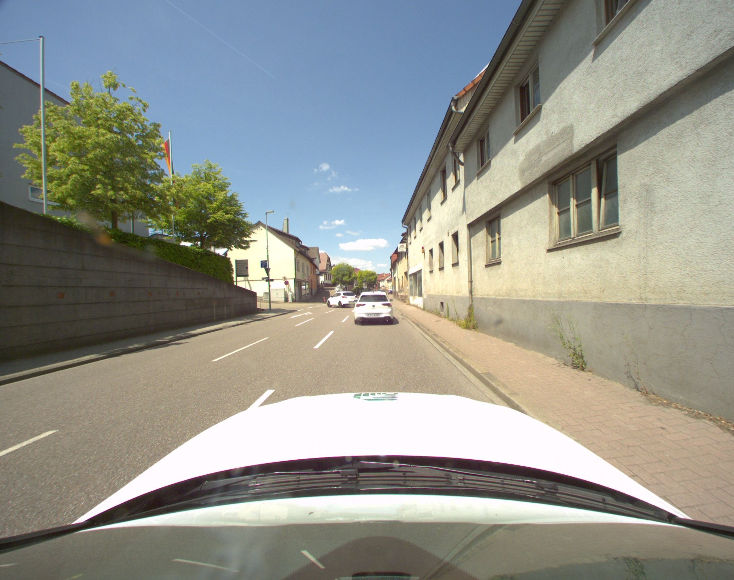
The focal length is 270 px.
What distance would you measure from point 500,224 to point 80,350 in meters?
11.9

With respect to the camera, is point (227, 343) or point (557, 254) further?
point (227, 343)

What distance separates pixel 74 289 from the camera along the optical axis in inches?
324

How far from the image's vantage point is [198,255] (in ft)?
56.4

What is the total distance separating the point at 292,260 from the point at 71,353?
96.8 feet

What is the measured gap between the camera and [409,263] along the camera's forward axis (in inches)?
930

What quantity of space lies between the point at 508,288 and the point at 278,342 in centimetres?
633

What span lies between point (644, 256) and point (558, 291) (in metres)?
1.52

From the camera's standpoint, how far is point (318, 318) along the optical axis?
15.0 m

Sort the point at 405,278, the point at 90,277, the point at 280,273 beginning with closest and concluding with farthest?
the point at 90,277 < the point at 405,278 < the point at 280,273

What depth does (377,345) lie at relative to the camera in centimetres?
740

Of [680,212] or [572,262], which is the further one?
[572,262]

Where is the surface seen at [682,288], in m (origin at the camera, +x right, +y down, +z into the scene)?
(3.28, 0.00, 2.90)

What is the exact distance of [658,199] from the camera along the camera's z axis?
3.12 m

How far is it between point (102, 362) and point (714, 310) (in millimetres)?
10710

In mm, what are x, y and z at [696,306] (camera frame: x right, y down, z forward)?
(3241, 172, 2745)

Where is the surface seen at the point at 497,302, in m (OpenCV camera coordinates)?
(3.19, 0.36, 6.99)

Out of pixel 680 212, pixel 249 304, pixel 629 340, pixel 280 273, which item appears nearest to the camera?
pixel 680 212

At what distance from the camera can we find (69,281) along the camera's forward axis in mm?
8123

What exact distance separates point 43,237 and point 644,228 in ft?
42.6

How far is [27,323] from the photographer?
711cm

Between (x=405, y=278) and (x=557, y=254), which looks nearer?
(x=557, y=254)

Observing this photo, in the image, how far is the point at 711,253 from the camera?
2.64 meters
